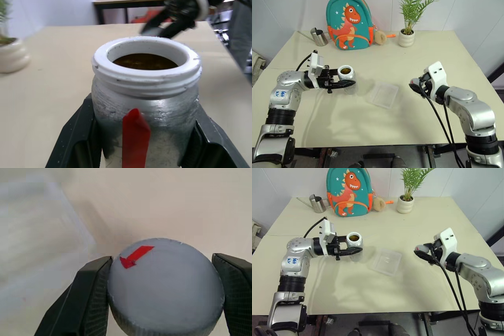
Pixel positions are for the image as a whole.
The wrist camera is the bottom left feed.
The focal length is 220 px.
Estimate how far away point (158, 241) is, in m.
0.101
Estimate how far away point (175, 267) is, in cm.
8.9
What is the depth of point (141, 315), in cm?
7.5
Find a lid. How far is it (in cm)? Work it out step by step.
Position in the image: (165, 289)
Edges: (107, 294), (224, 294)
Size in the image = 224 - 107 = 117 px
Actual size ≈ 4.6 cm
Depth = focal length · actual size / size in the image = 220 · 4.6 / 117 = 8.6 cm
